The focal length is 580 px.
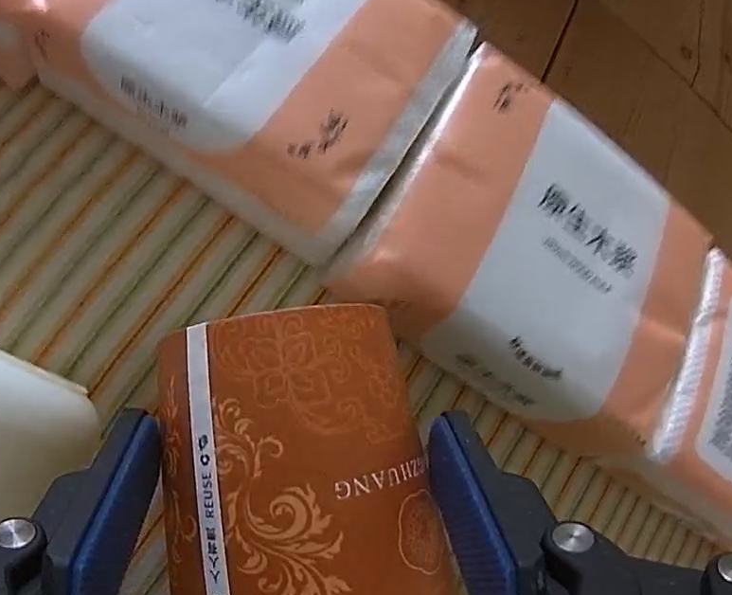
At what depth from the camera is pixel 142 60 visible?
0.13 meters

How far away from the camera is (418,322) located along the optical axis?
157 millimetres

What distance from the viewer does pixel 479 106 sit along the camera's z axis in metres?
0.16

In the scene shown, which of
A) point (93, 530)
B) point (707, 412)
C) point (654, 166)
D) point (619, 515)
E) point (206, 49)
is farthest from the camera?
point (654, 166)

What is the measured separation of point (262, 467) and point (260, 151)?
0.248ft

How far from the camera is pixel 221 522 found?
99mm

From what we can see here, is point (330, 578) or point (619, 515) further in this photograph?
point (619, 515)

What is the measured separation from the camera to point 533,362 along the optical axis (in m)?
0.15

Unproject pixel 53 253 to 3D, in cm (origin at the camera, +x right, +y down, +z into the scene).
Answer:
(-9.4, -1.3, 15.7)

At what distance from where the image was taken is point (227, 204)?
169 millimetres

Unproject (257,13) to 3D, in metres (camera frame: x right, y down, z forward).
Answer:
(-0.028, -0.076, 0.142)

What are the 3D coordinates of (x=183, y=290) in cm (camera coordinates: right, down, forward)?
(-5.4, -0.2, 16.8)

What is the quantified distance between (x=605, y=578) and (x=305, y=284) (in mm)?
129

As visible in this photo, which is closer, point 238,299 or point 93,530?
point 93,530

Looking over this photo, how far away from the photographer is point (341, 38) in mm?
149

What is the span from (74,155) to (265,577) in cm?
13.9

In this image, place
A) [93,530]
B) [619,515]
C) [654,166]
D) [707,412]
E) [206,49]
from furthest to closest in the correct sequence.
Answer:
[654,166] > [619,515] > [707,412] > [206,49] > [93,530]

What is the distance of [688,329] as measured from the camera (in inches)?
6.93

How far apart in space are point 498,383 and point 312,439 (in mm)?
81

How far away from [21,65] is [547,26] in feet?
2.23

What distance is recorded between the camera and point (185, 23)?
0.14 m

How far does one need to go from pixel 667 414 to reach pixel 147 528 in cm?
16.2

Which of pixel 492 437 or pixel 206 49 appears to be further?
pixel 492 437
